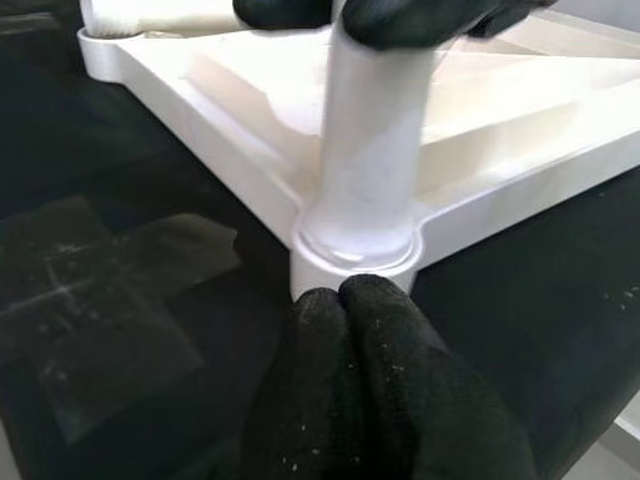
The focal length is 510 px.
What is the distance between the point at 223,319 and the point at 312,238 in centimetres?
4.6

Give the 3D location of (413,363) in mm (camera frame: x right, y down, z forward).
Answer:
(12, 16, 65)

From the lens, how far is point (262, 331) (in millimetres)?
192

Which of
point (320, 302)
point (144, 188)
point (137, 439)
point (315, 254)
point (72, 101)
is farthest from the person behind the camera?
point (72, 101)

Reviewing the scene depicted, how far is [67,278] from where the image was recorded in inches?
8.15

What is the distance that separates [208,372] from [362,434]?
123mm

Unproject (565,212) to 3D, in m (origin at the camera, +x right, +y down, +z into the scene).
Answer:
(0.138, -0.015, 0.285)

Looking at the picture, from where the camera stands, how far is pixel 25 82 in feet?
1.20

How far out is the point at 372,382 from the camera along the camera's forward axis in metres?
0.07

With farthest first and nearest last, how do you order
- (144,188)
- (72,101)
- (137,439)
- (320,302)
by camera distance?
(72,101) → (144,188) → (137,439) → (320,302)

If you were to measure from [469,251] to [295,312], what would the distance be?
0.585 ft

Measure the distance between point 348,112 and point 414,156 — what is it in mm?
28

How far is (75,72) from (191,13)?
0.10 metres

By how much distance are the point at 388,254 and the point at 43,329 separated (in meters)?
0.13

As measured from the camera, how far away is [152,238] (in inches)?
9.14

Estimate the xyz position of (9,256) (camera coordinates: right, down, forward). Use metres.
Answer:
(-0.133, 0.007, 0.216)

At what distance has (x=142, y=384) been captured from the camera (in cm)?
16.8

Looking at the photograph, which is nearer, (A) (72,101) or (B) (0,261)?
(B) (0,261)

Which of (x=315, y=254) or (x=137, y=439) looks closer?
(x=137, y=439)

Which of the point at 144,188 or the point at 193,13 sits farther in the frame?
the point at 193,13

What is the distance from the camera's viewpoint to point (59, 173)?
27.0 cm

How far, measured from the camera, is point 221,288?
0.21 meters

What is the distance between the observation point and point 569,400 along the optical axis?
184 mm
